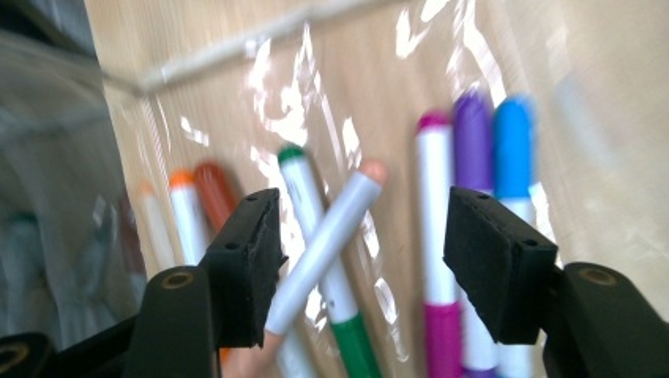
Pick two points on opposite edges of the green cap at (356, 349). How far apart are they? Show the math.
Physical span ≈ 1.4 cm
Edge pixels: (342, 354), (370, 345)
Span in the image = √((370 - 342)² + (354 - 345)²) = 29 px
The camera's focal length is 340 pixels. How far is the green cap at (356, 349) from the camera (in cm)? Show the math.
Distance from the camera = focal length × physical span / span in the image = 340 × 1.4 / 29 = 16.4 cm
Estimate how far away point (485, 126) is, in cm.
15.6
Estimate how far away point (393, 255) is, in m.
0.17
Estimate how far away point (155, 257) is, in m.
0.19
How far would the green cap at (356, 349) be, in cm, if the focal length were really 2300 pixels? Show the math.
Distance from the camera = focal length × physical span / span in the image = 2300 × 1.4 / 29 = 111.0 cm
